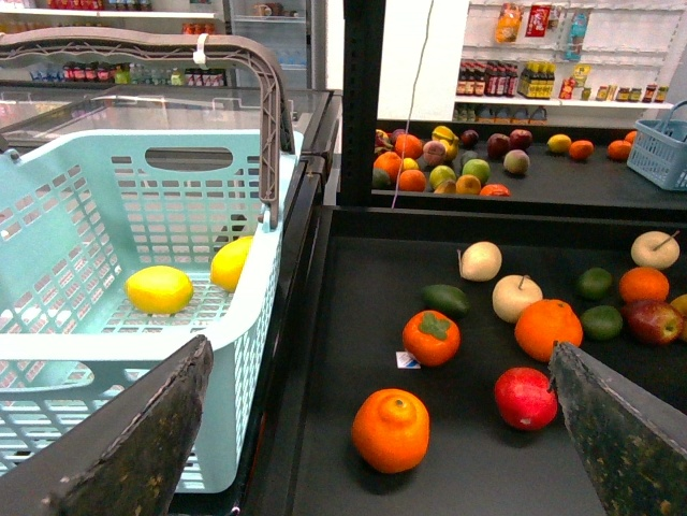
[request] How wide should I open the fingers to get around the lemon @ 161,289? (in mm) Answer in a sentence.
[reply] The real width of the lemon @ 161,289 is roughly 75 millimeters.
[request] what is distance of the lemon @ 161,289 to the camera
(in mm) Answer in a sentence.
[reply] The distance from the camera to the lemon @ 161,289 is 483 millimeters.
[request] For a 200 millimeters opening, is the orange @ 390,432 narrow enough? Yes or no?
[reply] yes
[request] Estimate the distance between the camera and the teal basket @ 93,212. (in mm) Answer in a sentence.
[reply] Measured from the camera, the teal basket @ 93,212 is 514 millimeters away.
